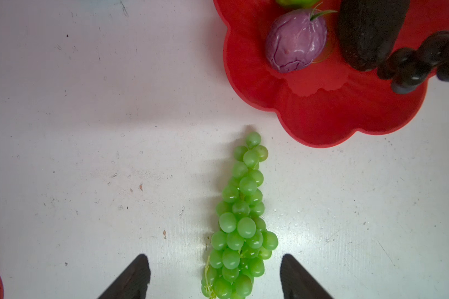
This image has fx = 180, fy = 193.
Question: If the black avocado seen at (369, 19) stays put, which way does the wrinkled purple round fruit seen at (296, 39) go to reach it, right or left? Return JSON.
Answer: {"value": "right"}

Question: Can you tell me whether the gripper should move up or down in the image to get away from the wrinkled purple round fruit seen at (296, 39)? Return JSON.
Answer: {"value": "down"}

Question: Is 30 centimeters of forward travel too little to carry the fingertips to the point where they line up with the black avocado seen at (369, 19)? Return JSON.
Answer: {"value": false}

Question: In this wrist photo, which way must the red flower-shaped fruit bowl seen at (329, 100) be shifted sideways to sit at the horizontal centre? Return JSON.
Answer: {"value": "left"}

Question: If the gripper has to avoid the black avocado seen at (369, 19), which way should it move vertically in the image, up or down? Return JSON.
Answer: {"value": "down"}

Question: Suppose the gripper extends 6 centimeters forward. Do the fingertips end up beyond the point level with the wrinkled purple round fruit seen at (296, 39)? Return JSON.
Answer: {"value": false}

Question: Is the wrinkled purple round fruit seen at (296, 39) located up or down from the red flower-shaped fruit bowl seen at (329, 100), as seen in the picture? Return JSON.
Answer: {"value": "up"}

